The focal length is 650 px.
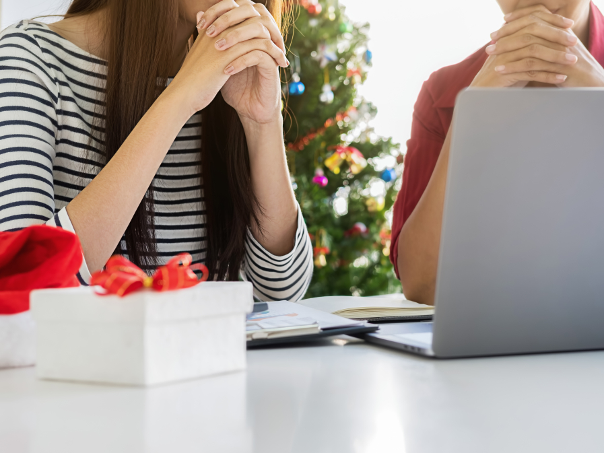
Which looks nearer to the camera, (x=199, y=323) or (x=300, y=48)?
(x=199, y=323)

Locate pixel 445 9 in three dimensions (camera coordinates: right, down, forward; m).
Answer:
(0.71, -1.08, 3.26)

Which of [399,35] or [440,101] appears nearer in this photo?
[440,101]

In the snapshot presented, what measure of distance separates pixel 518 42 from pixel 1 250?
0.88 metres

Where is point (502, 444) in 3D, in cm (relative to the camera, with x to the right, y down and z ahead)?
(11, 12, 37)

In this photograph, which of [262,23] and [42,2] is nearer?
[262,23]

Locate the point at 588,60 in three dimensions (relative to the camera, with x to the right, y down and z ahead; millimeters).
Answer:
(460, -266, 1057)

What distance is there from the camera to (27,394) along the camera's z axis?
457 mm

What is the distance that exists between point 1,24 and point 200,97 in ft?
4.73

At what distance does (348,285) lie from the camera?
2.88m

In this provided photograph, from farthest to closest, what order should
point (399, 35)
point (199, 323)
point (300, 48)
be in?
point (399, 35)
point (300, 48)
point (199, 323)

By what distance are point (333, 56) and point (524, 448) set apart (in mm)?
2575

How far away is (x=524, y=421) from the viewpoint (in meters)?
0.42

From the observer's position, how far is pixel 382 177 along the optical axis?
9.42 feet

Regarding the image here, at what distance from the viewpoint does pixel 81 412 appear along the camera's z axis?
1.37 feet

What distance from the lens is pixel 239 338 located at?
527 millimetres

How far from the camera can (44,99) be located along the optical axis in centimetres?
104

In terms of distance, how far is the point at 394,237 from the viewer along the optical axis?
1410 millimetres

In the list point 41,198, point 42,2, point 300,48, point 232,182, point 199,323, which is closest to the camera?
point 199,323

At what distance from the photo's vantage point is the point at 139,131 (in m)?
0.95

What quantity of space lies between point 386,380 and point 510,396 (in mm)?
93

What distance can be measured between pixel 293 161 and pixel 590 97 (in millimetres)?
2226

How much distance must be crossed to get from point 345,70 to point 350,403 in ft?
8.20
